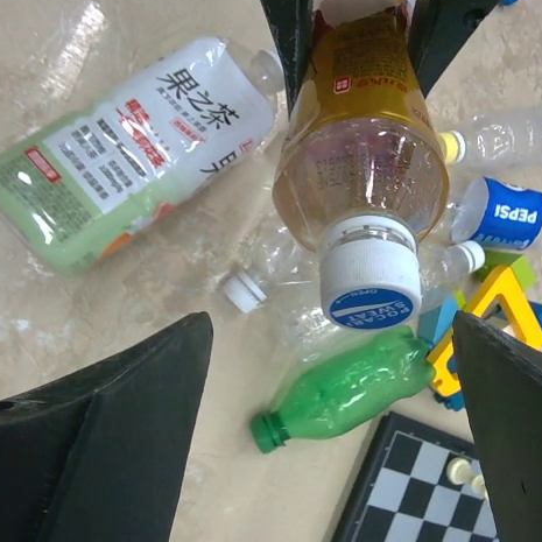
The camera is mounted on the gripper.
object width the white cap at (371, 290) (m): 0.029
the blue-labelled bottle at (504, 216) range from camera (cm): 44.1
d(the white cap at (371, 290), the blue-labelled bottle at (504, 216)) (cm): 35.4
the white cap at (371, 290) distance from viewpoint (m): 0.127
